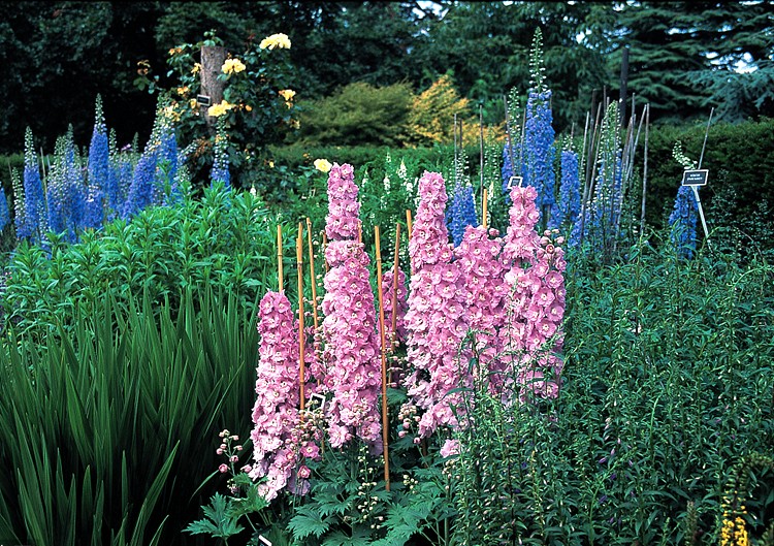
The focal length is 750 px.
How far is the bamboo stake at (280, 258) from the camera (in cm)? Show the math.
Edge pixels: (279, 224), (280, 292)
True size ≈ 27.8 cm
Size in the image = √((280 − 279)² + (292 − 224)²) = 68 px
Distance from the camera = focal length × true size / size in the image = 750 × 27.8 / 68 = 306.6 cm
